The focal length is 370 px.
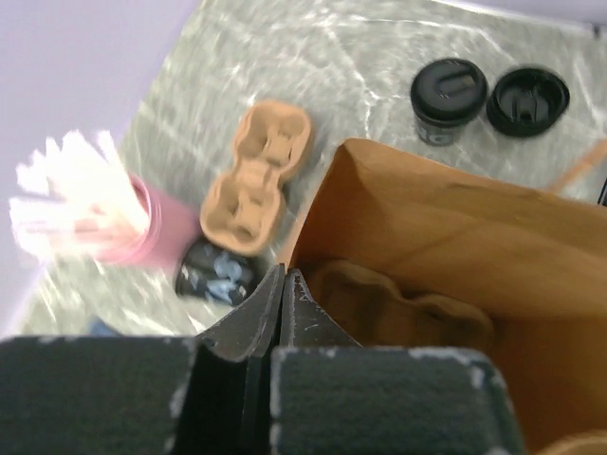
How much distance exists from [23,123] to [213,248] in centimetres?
31.5

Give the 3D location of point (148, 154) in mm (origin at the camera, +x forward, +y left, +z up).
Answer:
(624, 260, 128)

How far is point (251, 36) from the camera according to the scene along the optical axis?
63.0cm

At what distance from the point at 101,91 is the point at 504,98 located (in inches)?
23.47

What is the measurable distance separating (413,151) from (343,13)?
0.27m

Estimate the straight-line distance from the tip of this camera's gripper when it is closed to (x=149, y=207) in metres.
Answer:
0.32

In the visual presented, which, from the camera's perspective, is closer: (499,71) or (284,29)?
(499,71)

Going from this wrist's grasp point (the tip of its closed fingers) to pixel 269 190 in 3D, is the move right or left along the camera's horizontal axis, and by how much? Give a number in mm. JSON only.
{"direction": "left", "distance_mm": 38}

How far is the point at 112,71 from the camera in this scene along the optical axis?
1.926 ft

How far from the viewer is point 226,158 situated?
0.59 m

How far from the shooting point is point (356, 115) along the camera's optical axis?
558mm

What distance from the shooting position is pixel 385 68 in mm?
564

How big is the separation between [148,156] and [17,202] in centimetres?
24.8

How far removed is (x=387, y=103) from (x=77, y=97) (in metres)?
0.47

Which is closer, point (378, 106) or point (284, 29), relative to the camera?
point (378, 106)

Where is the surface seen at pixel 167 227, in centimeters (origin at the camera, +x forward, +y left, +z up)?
(45.1, 16.4, 0.4)

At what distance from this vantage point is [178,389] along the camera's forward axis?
33 mm

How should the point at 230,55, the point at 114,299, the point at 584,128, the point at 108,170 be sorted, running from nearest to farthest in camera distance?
the point at 108,170 < the point at 584,128 < the point at 114,299 < the point at 230,55

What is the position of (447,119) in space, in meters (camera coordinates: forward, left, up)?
(0.424, -0.166, 0.126)

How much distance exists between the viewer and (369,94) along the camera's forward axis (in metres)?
0.56

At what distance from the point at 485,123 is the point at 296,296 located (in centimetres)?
50.9

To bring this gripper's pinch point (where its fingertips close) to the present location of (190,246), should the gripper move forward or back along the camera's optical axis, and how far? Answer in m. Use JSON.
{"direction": "forward", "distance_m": 0.340}

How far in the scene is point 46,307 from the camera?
0.60 meters

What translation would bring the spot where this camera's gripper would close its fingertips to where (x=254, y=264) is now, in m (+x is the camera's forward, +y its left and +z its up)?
(0.349, 0.058, -0.029)

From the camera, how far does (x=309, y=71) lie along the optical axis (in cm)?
59.1

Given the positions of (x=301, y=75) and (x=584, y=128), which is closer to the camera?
(x=584, y=128)

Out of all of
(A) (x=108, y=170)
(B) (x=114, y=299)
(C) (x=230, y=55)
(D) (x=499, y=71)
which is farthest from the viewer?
(C) (x=230, y=55)
